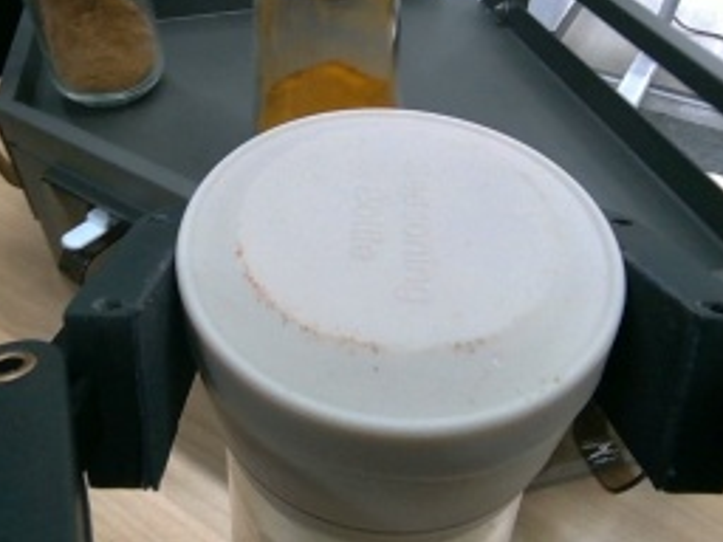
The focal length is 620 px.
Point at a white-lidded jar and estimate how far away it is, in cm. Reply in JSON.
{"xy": [399, 263], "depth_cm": 7.5}
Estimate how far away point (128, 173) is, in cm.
24.8
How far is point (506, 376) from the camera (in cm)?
6.4
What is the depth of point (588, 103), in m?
0.313
